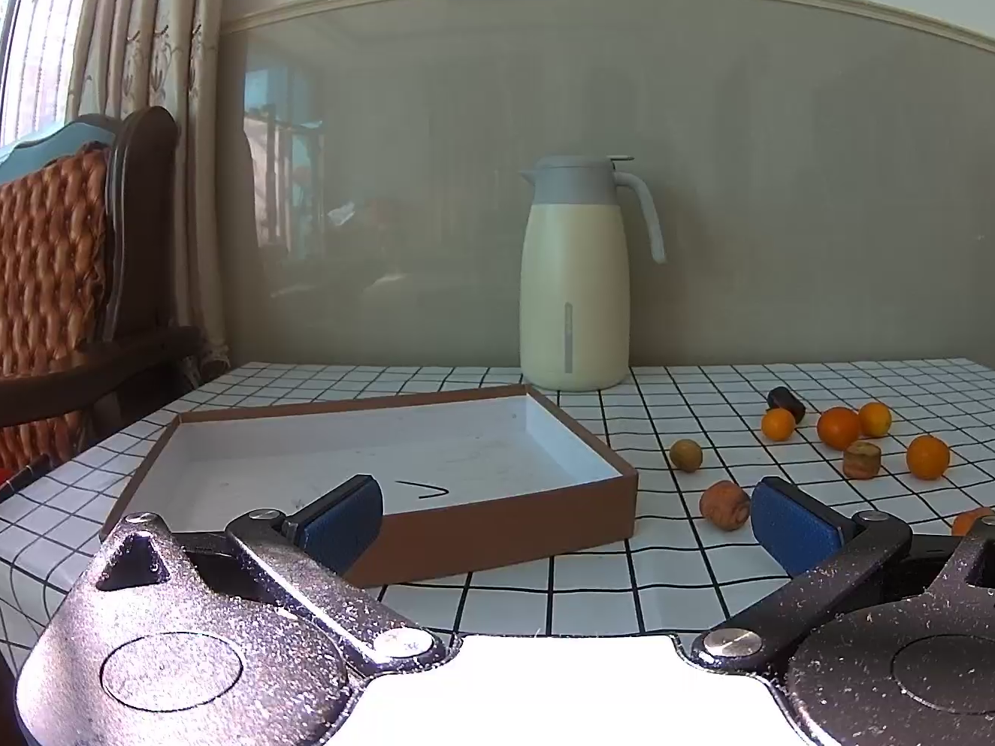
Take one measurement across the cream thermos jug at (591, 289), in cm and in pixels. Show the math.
True size ≈ 26.5 cm
Edges: (590, 389), (594, 159)
Apparent size = √((594 − 590)² + (389 − 159)²) = 230 px
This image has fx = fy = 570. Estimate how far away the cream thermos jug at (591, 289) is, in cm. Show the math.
Distance = focal length × true size ÷ apparent size = 570 × 26.5 ÷ 230 = 65.7 cm
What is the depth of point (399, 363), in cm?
79.3
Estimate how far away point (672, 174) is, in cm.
73.8
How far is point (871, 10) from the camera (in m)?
0.677
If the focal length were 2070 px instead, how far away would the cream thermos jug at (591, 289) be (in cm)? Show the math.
Distance = focal length × true size ÷ apparent size = 2070 × 26.5 ÷ 230 = 238.5 cm
